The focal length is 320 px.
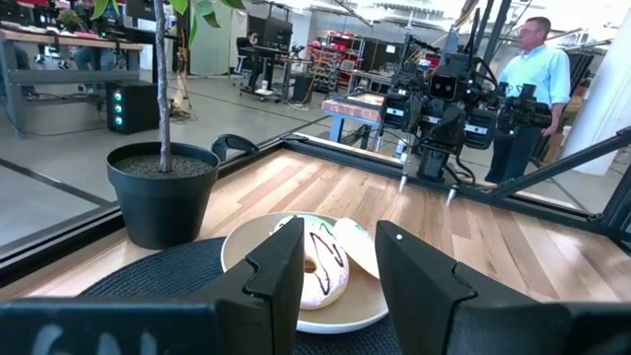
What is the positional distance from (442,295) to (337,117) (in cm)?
183.5

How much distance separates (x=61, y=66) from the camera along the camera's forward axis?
2942 millimetres

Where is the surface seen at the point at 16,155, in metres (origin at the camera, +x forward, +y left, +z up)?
(2.259, 2.155, 0.183)

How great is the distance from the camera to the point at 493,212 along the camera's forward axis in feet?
2.189

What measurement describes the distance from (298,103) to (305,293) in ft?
16.429

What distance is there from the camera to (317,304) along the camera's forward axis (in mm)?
300

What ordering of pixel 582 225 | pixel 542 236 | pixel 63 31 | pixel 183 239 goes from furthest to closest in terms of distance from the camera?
1. pixel 63 31
2. pixel 582 225
3. pixel 542 236
4. pixel 183 239

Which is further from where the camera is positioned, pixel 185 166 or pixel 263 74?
pixel 263 74

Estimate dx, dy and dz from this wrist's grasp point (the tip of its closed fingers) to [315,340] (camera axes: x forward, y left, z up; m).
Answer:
(0.180, 0.013, -0.126)

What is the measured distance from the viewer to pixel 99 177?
217.2cm

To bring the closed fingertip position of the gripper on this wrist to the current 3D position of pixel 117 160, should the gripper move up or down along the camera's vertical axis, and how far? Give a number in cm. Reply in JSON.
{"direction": "up", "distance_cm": 4.3}

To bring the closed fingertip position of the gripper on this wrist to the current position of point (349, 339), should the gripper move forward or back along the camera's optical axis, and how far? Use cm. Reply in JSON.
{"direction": "forward", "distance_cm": 18.6}

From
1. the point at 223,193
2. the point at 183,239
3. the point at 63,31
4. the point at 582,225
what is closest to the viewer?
the point at 183,239

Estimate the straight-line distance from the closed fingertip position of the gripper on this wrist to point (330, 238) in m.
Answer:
0.236

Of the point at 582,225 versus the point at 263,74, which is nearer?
the point at 582,225

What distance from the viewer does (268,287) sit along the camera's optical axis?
61mm

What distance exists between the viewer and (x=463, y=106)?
567 mm

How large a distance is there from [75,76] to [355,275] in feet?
11.695

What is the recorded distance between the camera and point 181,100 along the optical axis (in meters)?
3.821

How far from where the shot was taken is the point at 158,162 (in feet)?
1.289

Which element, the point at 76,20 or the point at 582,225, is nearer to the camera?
the point at 582,225

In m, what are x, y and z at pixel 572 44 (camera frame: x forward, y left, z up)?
(4.028, -3.246, 1.736)

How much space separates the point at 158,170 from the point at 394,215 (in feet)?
1.258

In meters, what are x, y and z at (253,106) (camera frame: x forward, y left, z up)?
(4.637, 0.929, 1.088)

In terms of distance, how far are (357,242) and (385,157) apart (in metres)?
0.539

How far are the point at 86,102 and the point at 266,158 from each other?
141.79 inches

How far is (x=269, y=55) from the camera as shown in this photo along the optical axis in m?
4.872
